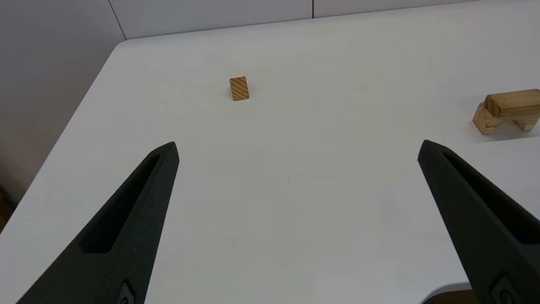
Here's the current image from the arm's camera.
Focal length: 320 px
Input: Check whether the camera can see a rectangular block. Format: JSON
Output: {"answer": true}
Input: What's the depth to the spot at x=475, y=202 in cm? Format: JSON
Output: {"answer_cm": 8.8}
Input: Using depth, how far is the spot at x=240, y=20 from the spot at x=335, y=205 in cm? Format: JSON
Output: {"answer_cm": 48.1}
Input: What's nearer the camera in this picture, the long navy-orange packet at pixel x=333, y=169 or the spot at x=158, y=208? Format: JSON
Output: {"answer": null}
